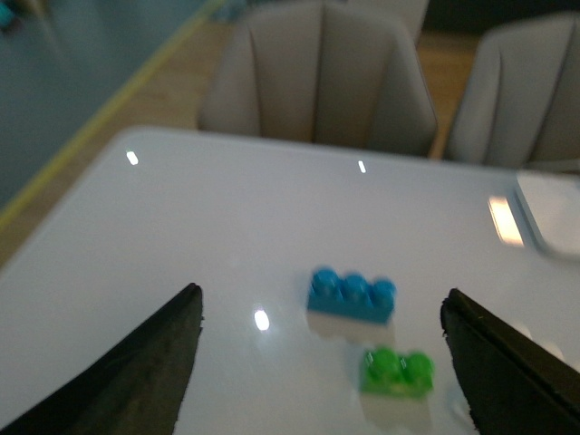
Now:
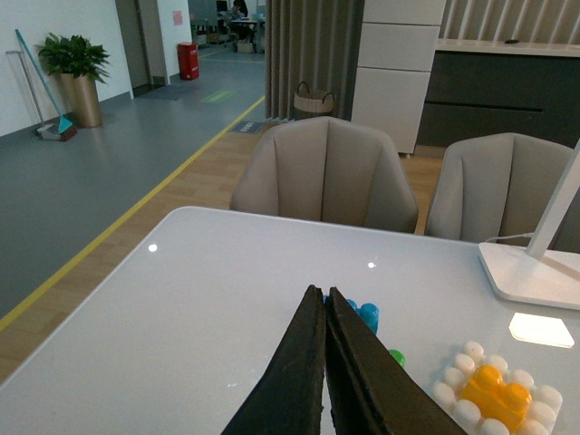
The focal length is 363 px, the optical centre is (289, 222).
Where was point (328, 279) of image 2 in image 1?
[326, 234]
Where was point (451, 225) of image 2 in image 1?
[478, 145]
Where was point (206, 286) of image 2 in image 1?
[164, 248]
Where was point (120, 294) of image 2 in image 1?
[51, 266]
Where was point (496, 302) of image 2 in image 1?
[540, 259]
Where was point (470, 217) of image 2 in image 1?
[503, 134]
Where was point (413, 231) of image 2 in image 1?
[427, 153]
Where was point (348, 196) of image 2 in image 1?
[348, 109]
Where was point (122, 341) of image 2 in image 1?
[53, 337]
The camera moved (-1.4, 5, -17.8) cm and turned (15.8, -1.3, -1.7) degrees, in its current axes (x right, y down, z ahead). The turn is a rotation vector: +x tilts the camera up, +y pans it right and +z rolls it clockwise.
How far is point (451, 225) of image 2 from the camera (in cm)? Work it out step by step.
Match in image 1: (478, 145)
Lens distortion: small
Corrected for the turn = (478, 145) rotated by (-15.8, 1.3, 1.7) degrees = (486, 252)
Shift in x = 486 − 451 = 35 px
Pixels from centre = 486 − 289 = 197 px
Depth = (focal length × move right − pixels from centre × move ahead) / shift = (363 × (-1.4) − 197 × (-17.8)) / 35 = (-508.2 − (-3506.6)) / 35 = 2998.4 / 35 = 85.7 cm
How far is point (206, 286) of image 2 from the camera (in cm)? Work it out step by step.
Match in image 1: (164, 248)
Lens distortion: small
Corrected for the turn = (164, 248) rotated by (-15.8, 1.3, 1.7) degrees = (164, 349)
Shift in y = 349 − 286 = 63 px
Pixels from centre = 349 − 222 = 127 px
Depth = (focal length × move down − pixels from centre × move ahead) / shift = (363 × 5 − 127 × (-17.8)) / 63 = (1815 − (-2260.6)) / 63 = 4075.6 / 63 = 64.7 cm
